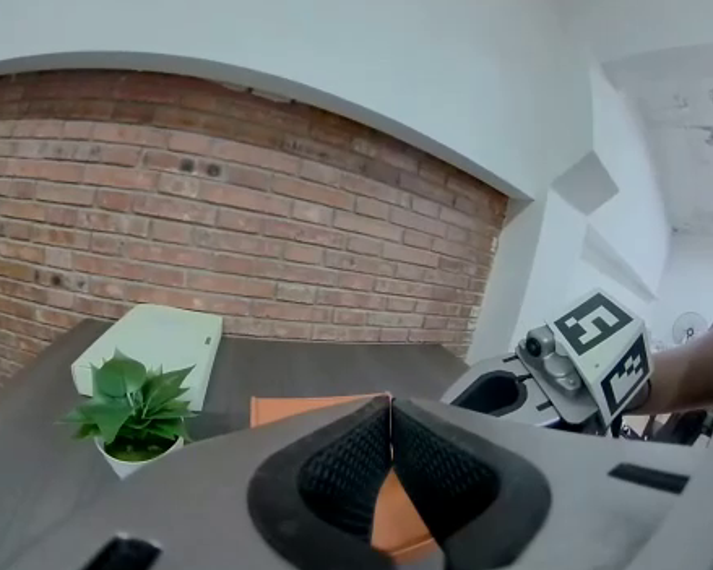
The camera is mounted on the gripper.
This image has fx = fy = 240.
Query: For point <207, 233> and point <322, 93>, how much farther from the camera is the first? Answer in a sentence.
Result: Depth difference is 0.112 m.
Query: Checking: how far is the box at pixel <278, 411> from my camera right now? Tell me briefly.
Result: Close to 0.359 m.
Query: Camera-to-point <613, 265> range? Tell me briefly.
Result: Maybe 1.457 m.
Query: How far is point <530, 302> from me, looking through this camera? Tell me briefly.
Result: 0.848 m from the camera.
Query: how far behind point <270, 325>, depth-wise, is point <502, 195>? Tell me briefly.
Result: Just about 0.185 m.
Query: Find the depth of point <567, 236>. Tell me briefly.
Result: Close to 0.848 m.
Query: Now find how far the box at pixel <278, 411> is from point <613, 265>. Tell me briefly.
Result: Around 2.609 m, point to point.
